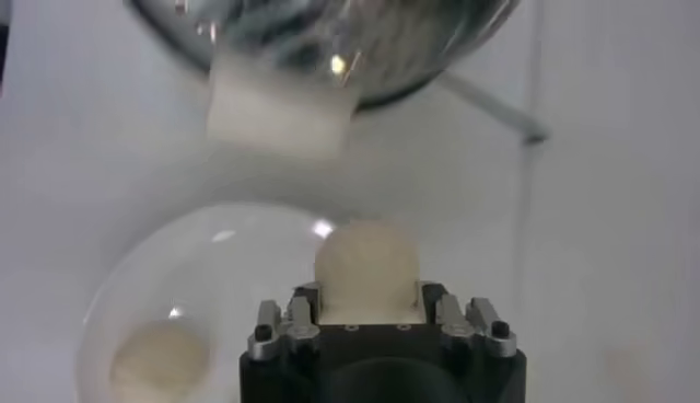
[request] Let me know the depth of point (673, 77).
[reply] 573 mm
[request] Let me know the depth of point (509, 137).
[reply] 487 mm
[request] Let me know the depth of point (595, 347).
[reply] 520 mm
[request] Let me know the depth of point (82, 54).
[reply] 354 mm
